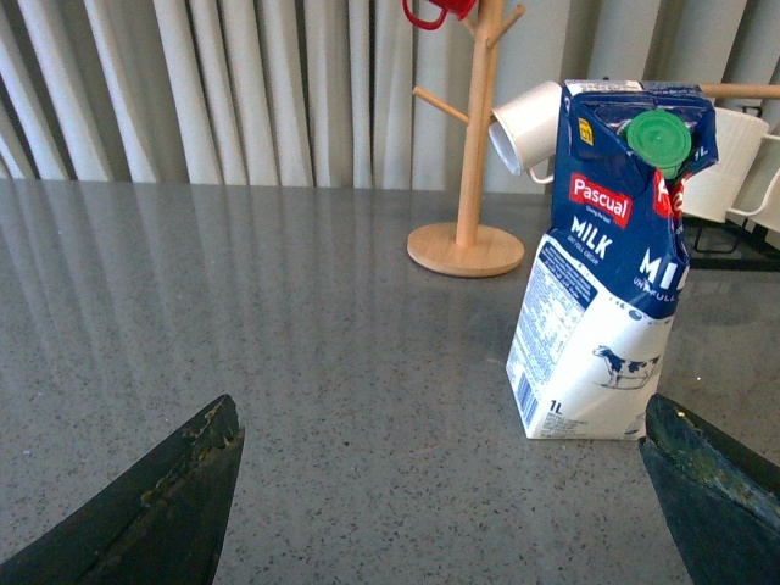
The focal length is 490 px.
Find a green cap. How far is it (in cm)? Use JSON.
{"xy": [656, 134], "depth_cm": 22.0}
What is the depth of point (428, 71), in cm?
64.8
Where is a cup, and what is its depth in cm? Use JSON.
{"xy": [524, 131], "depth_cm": 44.7}
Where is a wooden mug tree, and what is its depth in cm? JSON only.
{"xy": [469, 249], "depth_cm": 52.5}
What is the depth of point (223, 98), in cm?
67.4
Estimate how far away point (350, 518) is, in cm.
24.5
